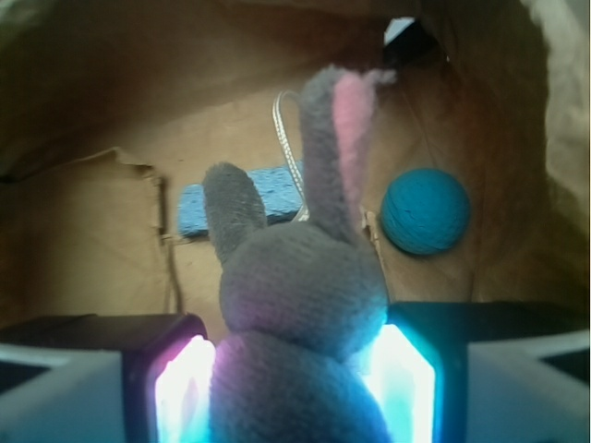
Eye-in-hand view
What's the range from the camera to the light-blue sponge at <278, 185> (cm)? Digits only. 15.3
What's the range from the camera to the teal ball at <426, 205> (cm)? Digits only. 13.7
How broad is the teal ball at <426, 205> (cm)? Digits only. 3.9
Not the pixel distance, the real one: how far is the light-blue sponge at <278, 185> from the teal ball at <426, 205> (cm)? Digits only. 7.0
